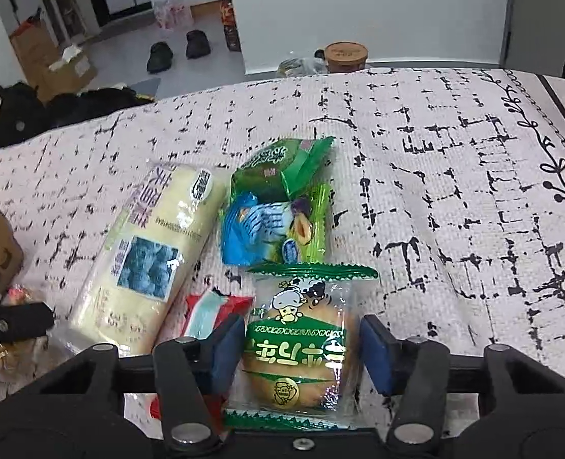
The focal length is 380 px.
lens-to-point at (x=428, y=370) distance:
7.7 centimeters.
camera proximity the point at (x=333, y=26) vs the point at (x=359, y=336):
The point at (x=359, y=336).
the point at (x=5, y=281) distance to camera:
22.6 centimeters.
measured distance the point at (x=257, y=1) to the point at (x=428, y=370):
124.6 centimeters.
farther of the point at (x=69, y=176) and the point at (x=257, y=1):
The point at (x=257, y=1).
depth of the point at (x=454, y=346):
13.1 centimeters.
Euclidean the point at (x=5, y=281)–the point at (x=454, y=346):
28.9 centimeters.
